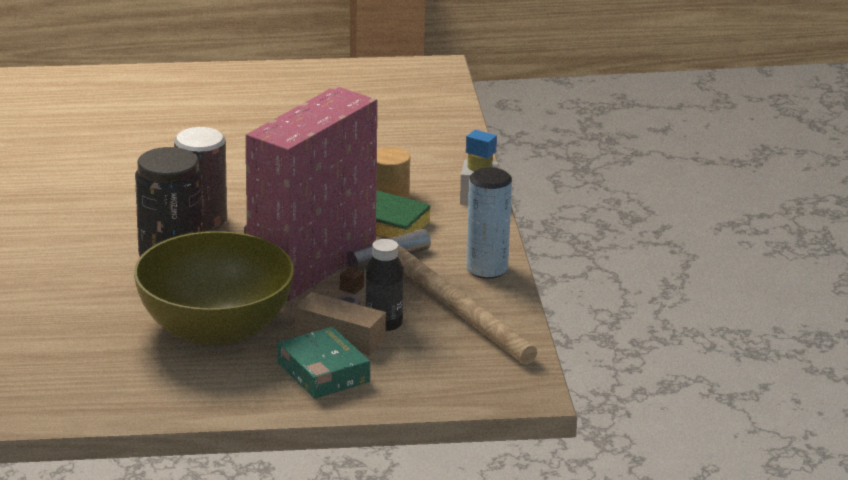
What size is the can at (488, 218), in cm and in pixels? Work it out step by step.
Real size ~ 14.1 cm
Opposite edges: (486, 278), (491, 167)
Apparent size = sqrt((491 - 486)**2 + (278 - 167)**2) = 111 px
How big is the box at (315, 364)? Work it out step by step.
Real size ~ 8.8 cm
Opposite edges: (287, 372), (360, 352)
Apparent size = sqrt((360 - 287)**2 + (372 - 352)**2) = 76 px
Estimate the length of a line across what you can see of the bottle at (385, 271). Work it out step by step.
Real size ~ 8.7 cm
Opposite edges: (385, 239), (385, 311)
Apparent size = 311 - 239 = 72 px
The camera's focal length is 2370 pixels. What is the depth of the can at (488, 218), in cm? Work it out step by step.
Depth = focal length * real size / apparent size = 2370 * 14.1 / 111 = 301.1 cm
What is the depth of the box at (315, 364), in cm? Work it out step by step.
Depth = focal length * real size / apparent size = 2370 * 8.8 / 76 = 274.4 cm
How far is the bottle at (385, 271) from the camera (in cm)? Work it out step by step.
Depth = focal length * real size / apparent size = 2370 * 8.7 / 72 = 286.4 cm
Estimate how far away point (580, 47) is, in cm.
573.6
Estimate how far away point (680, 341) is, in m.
4.684
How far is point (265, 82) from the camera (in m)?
3.467
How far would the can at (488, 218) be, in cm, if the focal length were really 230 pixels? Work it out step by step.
Depth = focal length * real size / apparent size = 230 * 14.1 / 111 = 29.2 cm
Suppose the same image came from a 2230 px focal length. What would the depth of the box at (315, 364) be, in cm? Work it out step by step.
Depth = focal length * real size / apparent size = 2230 * 8.8 / 76 = 258.2 cm
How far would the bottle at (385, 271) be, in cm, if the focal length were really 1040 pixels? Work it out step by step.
Depth = focal length * real size / apparent size = 1040 * 8.7 / 72 = 125.7 cm
